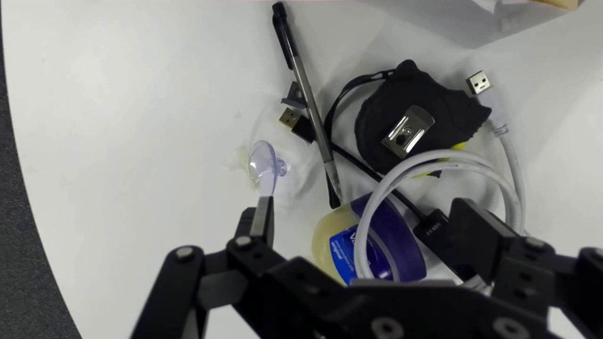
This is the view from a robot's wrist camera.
I'd like to know the distance between the table located at (141,141) and the pen located at (308,101).
14.4 centimeters
I'd like to know the distance between the jar located at (341,250) and the tape measure located at (442,110).
11.4 centimeters
I'd like to know the distance between the black adapter located at (435,231) and point (213,132).
18.8 centimeters
